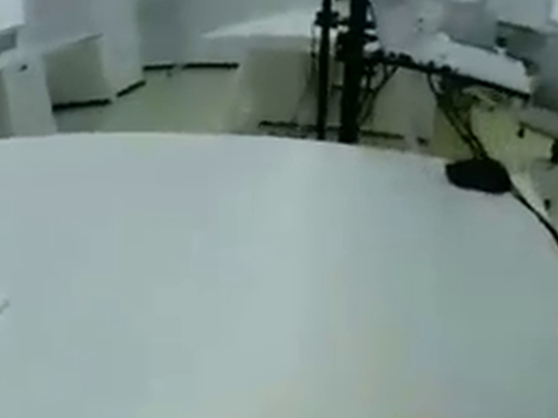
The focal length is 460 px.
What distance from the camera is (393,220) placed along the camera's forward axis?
510mm

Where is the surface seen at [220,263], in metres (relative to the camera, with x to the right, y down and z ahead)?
(-0.057, 0.053, 0.440)

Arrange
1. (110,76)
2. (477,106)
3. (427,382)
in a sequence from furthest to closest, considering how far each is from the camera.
(110,76) → (477,106) → (427,382)

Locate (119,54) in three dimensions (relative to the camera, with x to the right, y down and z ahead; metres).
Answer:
(-1.501, -1.548, 4.049)

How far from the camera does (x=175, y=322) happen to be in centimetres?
37.0

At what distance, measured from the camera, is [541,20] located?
3.67 meters

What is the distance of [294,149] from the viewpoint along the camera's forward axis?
0.69m

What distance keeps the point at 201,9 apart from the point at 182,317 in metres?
4.69

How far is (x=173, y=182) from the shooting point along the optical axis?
609mm

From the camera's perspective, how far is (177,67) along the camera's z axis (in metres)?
4.79

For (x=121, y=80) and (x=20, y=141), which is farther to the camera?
(x=121, y=80)

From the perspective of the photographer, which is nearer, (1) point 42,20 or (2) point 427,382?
(2) point 427,382

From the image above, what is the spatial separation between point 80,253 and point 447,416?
0.40 m

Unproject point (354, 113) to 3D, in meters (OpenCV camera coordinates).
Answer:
(0.147, -0.196, 0.893)

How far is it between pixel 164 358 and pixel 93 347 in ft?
0.22

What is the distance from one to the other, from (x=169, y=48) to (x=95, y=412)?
4915mm

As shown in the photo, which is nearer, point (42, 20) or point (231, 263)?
point (231, 263)

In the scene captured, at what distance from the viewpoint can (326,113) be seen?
1831mm

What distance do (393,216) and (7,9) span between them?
5052mm

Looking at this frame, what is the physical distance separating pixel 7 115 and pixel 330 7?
7.030ft

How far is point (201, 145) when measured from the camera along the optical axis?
2.378 feet

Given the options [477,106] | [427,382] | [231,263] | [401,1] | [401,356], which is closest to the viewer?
[427,382]

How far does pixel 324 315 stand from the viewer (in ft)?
1.22
